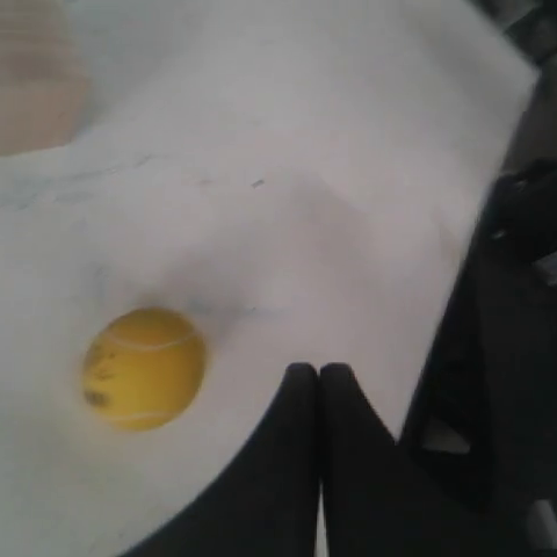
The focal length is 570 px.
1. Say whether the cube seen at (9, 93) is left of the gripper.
Yes
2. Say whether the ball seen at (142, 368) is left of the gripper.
Yes
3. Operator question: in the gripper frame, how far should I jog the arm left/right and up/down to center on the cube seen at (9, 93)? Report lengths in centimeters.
Left: 15.1 cm, up: 4.5 cm
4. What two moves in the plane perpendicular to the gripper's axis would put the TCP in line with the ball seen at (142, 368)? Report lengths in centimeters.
Left: 7.9 cm, down: 7.2 cm
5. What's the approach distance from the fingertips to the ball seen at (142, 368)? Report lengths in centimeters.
13.0 cm
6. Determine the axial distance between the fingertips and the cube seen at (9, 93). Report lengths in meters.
0.197 m
